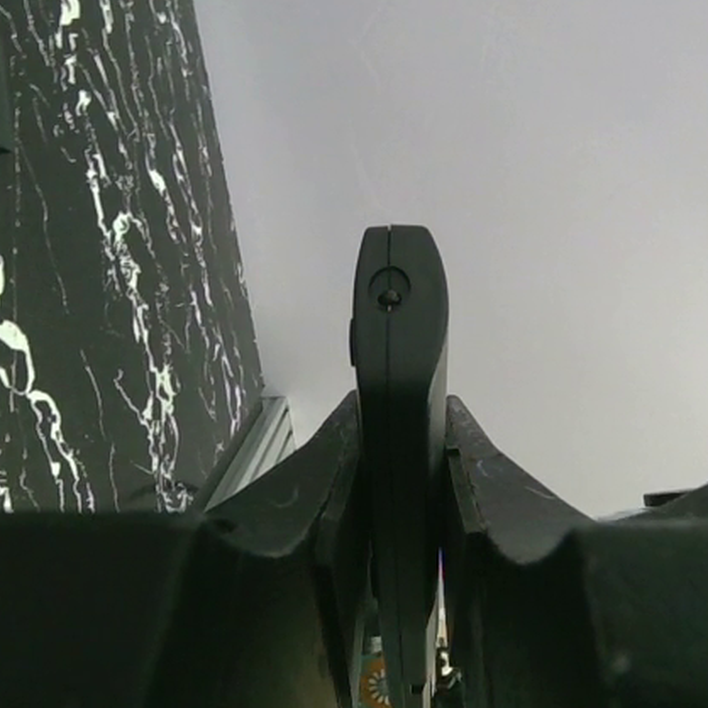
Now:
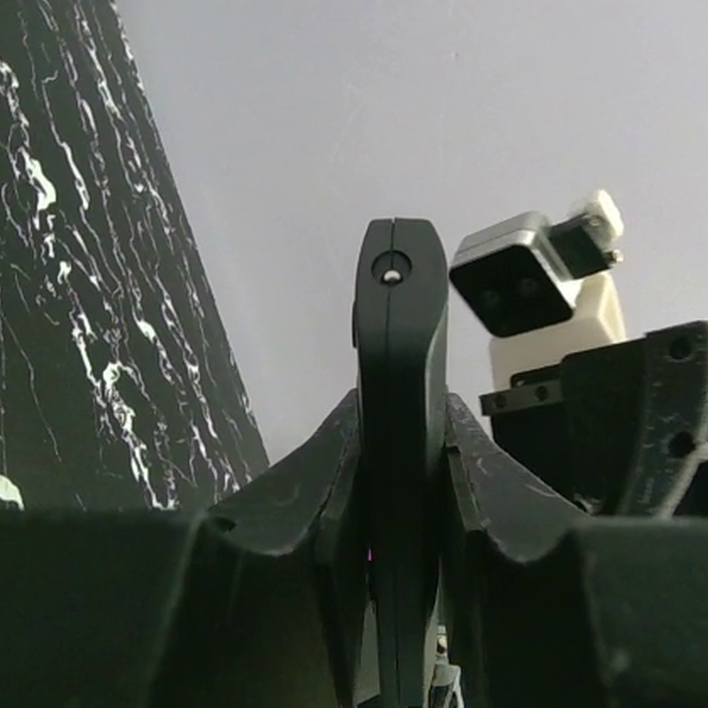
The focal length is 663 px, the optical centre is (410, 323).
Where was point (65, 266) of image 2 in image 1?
[84, 96]
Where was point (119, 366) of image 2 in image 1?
[129, 217]
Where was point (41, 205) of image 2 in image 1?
[64, 20]
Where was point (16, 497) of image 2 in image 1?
[24, 346]
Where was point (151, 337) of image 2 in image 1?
[161, 190]
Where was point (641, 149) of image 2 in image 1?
[694, 82]
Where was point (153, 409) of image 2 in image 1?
[157, 267]
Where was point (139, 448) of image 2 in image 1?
[142, 307]
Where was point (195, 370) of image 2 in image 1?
[199, 231]
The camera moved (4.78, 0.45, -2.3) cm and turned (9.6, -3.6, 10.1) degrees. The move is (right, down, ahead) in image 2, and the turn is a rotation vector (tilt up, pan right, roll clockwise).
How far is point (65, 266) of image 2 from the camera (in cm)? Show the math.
In image 1: (84, 96)
Lens distortion: small
With the camera's turn undone = (84, 96) rotated by (-9.6, 3.6, -10.1) degrees = (121, 271)
Shift in x = 121 - 65 = 56 px
Pixels from centre = 121 - 410 = -289 px
Depth = (focal length * move right - pixels from centre * move ahead) / shift = (663 * 4.78 - (-289) * (-2.3)) / 56 = (3169.14 - 664.7) / 56 = 2504.44 / 56 = 44.7 cm
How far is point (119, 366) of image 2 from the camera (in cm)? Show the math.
In image 1: (129, 217)
Lens distortion: small
With the camera's turn undone = (129, 217) rotated by (-9.6, 3.6, -10.1) degrees = (174, 375)
Shift in x = 174 - 119 = 55 px
Pixels from centre = 174 - 410 = -236 px
Depth = (focal length * move right - pixels from centre * move ahead) / shift = (663 * 4.78 - (-236) * (-2.3)) / 55 = (3169.14 - 542.8) / 55 = 2626.34 / 55 = 47.8 cm
